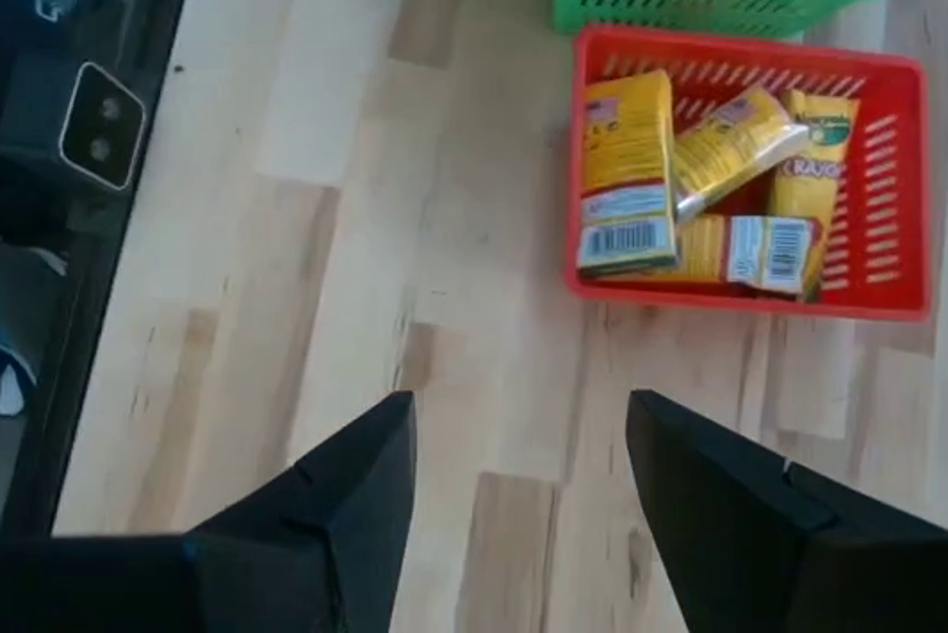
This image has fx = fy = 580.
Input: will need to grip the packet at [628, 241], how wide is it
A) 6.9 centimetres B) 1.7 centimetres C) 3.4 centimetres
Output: C)
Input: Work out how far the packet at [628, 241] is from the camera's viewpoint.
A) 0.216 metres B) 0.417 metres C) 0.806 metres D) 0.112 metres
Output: A)
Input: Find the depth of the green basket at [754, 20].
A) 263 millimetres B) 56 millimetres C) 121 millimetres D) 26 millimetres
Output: A)
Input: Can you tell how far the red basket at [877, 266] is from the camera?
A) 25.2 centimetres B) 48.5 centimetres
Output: A)
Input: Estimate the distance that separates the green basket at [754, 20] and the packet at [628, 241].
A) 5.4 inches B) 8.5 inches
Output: A)
